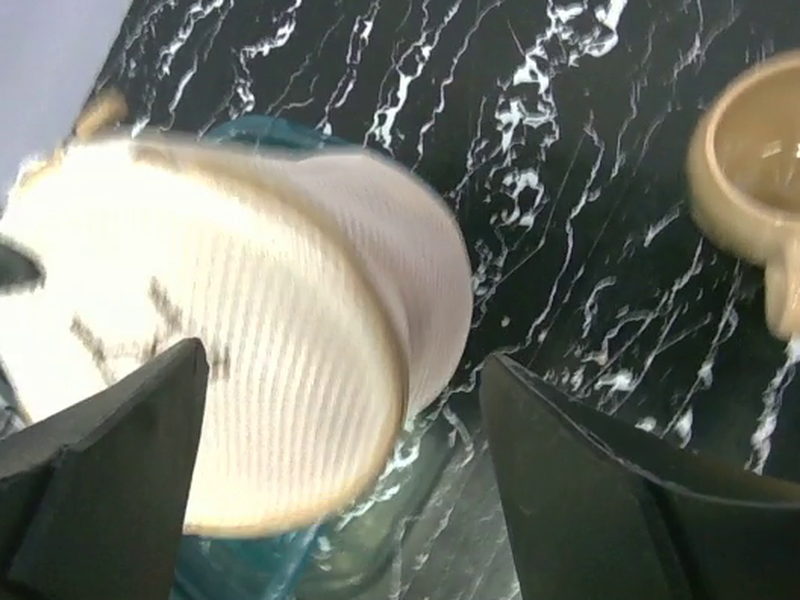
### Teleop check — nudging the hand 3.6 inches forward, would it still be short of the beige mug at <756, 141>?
yes

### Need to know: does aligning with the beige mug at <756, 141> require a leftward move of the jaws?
no

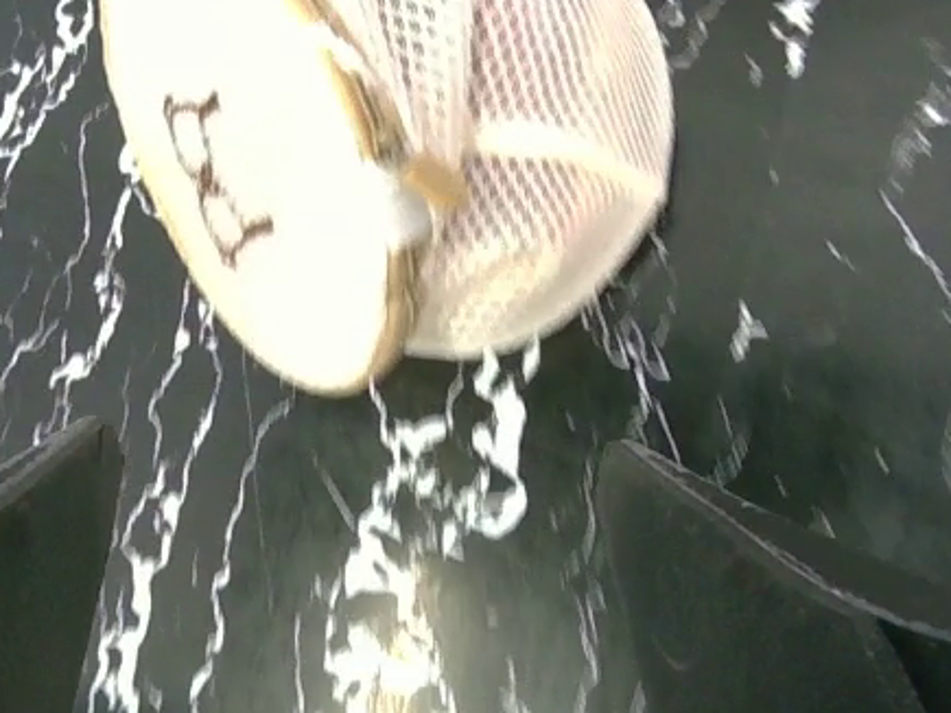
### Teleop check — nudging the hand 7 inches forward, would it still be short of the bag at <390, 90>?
no

